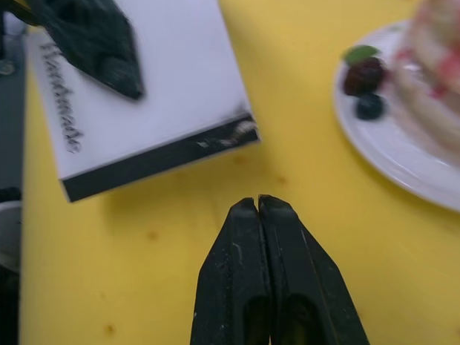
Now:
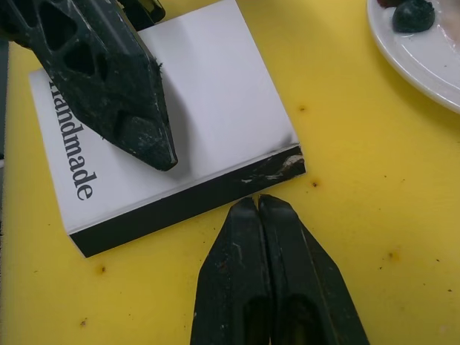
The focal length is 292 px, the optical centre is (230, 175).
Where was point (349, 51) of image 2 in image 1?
[321, 129]
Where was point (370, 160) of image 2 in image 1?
[339, 229]
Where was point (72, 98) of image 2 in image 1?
moved
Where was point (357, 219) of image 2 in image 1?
hidden
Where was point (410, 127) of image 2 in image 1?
[372, 199]
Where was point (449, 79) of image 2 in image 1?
[399, 162]
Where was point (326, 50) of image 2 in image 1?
[302, 127]
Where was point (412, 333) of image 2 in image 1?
out of view
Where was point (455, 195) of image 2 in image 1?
[408, 260]
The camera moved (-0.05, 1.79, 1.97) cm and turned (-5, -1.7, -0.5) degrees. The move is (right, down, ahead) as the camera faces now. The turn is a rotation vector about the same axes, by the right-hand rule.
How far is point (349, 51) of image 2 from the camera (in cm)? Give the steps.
In image 1: (321, 129)
Lens distortion: small
Corrected for the turn = (321, 129) rotated by (5, 1.7, 0.5) degrees = (333, 103)
Disparity in y = 103 - 51 = 52 px
Pixels from centre = 103 - 175 = -72 px
Depth = (focal length · move down - pixels from centre · move ahead) / disparity = (292 · 1.79 - (-72) · 1.97) / 52 = (522.68 - (-141.84)) / 52 = 664.52 / 52 = 12.8 cm
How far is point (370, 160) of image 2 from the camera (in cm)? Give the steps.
In image 1: (339, 229)
Lens distortion: small
Corrected for the turn = (339, 229) rotated by (5, 1.7, 0.5) degrees = (347, 204)
Disparity in y = 204 - 160 = 44 px
Pixels from centre = 204 - 175 = 29 px
Depth = (focal length · move down - pixels from centre · move ahead) / disparity = (292 · 1.79 - 29 · 1.97) / 44 = (522.68 - 57.13) / 44 = 465.55 / 44 = 10.6 cm
